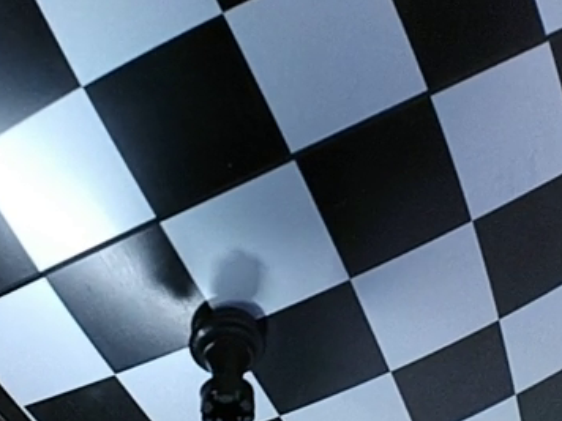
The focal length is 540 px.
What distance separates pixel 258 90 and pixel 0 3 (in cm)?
5.5

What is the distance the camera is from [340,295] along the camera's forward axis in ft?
0.405

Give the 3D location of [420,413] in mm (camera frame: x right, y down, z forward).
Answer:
(40, 58, 142)

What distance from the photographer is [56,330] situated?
12.0 cm

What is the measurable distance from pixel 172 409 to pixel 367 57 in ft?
0.324

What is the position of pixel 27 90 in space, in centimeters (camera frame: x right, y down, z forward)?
(-5.1, -2.4, 9.8)

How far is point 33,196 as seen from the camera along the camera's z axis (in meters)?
0.107

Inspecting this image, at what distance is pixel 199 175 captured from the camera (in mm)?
109

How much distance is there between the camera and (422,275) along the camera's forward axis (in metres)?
0.124

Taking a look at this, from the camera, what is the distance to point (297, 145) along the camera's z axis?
109 millimetres

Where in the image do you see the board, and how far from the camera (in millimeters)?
(327, 54), 102 millimeters

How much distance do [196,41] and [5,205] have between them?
55 mm

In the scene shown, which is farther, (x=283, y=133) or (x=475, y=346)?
(x=475, y=346)

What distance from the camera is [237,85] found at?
0.338 feet

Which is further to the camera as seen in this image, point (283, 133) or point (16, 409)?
point (16, 409)

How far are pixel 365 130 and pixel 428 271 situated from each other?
0.039 m

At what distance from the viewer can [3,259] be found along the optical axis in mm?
112

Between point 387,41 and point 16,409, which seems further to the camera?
point 16,409
